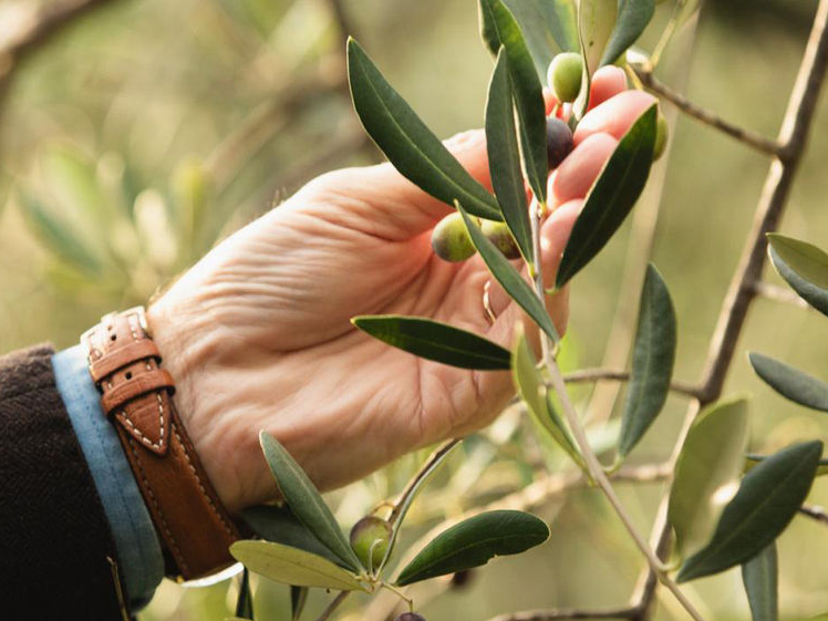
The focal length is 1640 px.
Q: Before I go further, how long is the narrow green leaf seen at (506,158)? Reply in plain English.
A: The real-world length of the narrow green leaf seen at (506,158) comes to approximately 62 mm.
